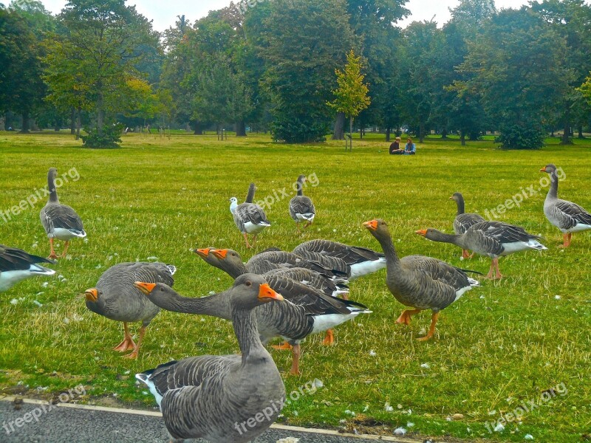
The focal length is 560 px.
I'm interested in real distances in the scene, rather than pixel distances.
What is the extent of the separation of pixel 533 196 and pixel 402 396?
1943cm

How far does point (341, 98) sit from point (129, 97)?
943 inches

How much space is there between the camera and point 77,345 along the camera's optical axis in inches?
313

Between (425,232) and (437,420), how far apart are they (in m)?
6.00

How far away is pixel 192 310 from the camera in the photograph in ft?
21.7

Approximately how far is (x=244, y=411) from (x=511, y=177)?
2965cm

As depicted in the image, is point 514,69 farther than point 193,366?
Yes

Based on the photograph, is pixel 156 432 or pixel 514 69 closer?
pixel 156 432

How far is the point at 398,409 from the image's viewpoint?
20.5 ft

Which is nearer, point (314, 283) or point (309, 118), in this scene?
point (314, 283)

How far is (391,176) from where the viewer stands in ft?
104

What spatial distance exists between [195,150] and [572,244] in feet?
148

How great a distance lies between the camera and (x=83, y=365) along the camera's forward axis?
287 inches

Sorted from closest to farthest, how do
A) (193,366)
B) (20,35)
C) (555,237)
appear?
(193,366)
(555,237)
(20,35)

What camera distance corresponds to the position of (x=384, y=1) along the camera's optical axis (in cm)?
7844

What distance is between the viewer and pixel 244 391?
15.6 feet

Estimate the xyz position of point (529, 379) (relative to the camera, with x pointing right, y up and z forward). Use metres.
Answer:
(2.92, -1.97, 6.98)

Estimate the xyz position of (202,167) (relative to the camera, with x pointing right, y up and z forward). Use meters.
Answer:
(-6.03, 3.46, 36.09)

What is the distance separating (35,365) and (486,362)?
5.92m

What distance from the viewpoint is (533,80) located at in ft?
211

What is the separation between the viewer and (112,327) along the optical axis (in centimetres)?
892

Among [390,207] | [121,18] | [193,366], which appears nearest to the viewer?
[193,366]

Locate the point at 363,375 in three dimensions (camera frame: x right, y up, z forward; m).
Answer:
(0.87, -1.97, 7.17)
